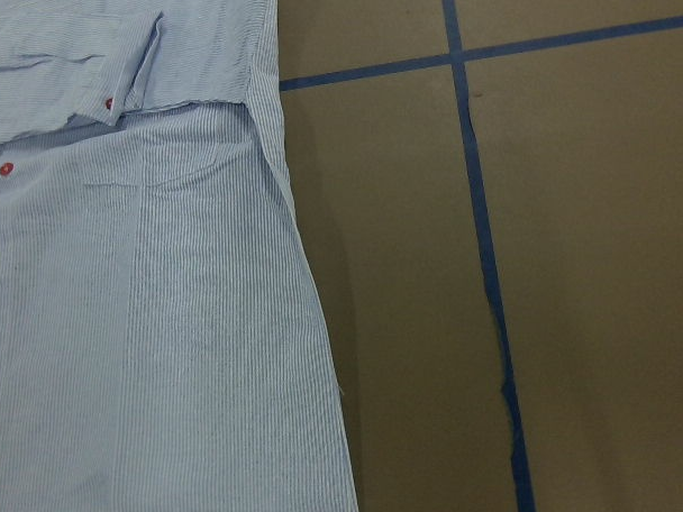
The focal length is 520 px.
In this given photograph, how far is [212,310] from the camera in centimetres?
37.6

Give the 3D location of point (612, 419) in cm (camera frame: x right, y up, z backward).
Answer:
(16.4, -9.9, -31.3)

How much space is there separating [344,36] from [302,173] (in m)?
0.127

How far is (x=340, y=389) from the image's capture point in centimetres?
34.5

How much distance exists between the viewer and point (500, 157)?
0.375m

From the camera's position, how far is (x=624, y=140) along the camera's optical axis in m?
0.363

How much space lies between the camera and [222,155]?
41.4 centimetres

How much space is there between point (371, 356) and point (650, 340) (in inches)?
6.90

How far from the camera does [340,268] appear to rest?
0.372m

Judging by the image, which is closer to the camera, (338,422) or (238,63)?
(338,422)

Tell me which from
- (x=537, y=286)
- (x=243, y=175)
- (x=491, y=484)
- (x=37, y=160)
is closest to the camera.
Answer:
(x=491, y=484)

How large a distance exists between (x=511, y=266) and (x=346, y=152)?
149mm

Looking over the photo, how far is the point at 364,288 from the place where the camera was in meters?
0.364

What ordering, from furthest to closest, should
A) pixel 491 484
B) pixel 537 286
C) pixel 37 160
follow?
pixel 37 160 → pixel 537 286 → pixel 491 484

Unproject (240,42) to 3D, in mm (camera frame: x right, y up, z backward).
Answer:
(-85, 182, -439)

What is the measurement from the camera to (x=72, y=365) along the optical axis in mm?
380

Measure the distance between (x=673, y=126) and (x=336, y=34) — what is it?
26.5 cm

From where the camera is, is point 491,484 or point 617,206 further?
point 617,206

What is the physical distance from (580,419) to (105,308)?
1.103 ft

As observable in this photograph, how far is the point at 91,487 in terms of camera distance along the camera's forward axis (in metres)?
0.350

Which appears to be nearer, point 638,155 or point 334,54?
point 638,155

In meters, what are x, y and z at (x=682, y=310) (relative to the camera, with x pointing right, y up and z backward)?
(0.214, -0.034, -0.325)

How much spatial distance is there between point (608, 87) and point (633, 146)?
51 mm
